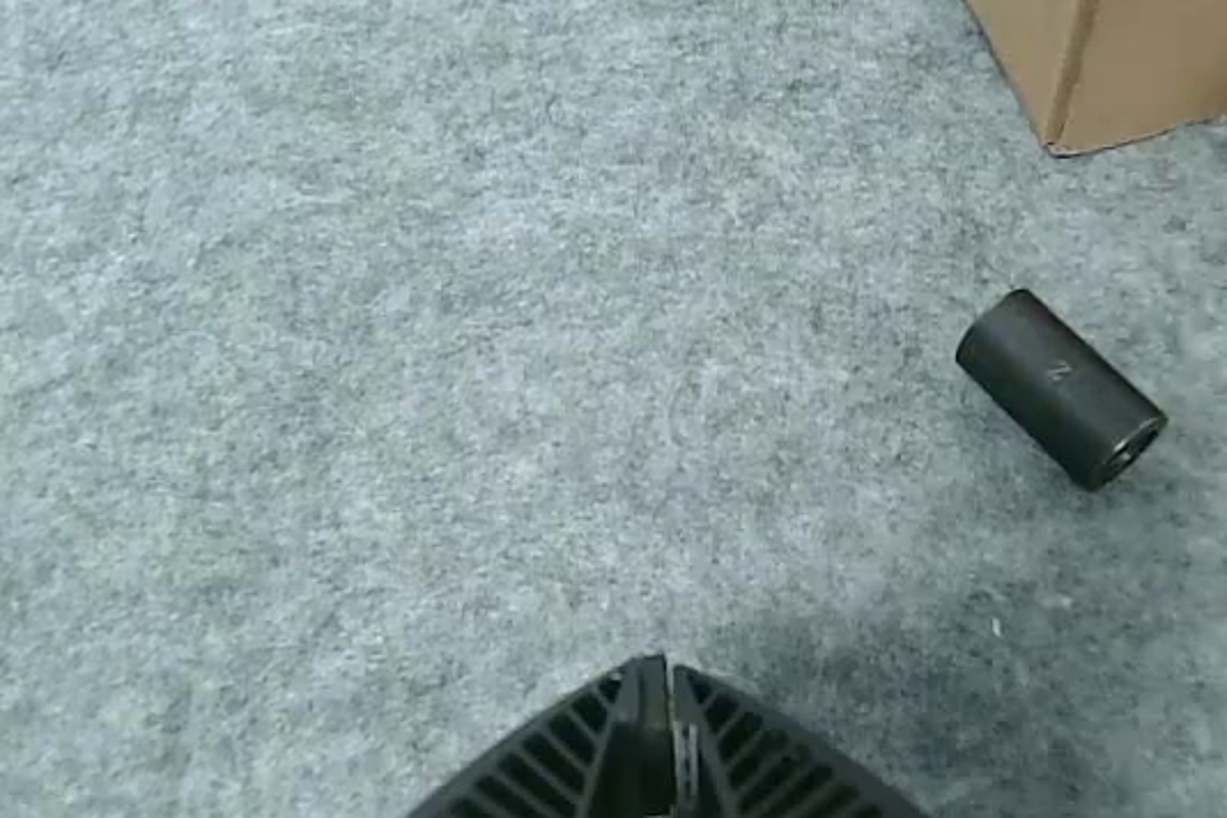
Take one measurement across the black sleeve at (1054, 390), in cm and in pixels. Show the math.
Real span ~ 1.8 cm
Edges: (1019, 426), (1095, 350)
Span in the image = sqrt((1095 - 1019)**2 + (426 - 350)**2) = 107 px
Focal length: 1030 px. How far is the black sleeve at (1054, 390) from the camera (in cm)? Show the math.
Depth = focal length * real span / span in the image = 1030 * 1.8 / 107 = 17.3 cm
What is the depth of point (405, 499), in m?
0.19
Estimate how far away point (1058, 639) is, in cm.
17.2
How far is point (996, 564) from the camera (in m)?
0.18
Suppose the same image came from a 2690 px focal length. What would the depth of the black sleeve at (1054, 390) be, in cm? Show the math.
Depth = focal length * real span / span in the image = 2690 * 1.8 / 107 = 45.3 cm
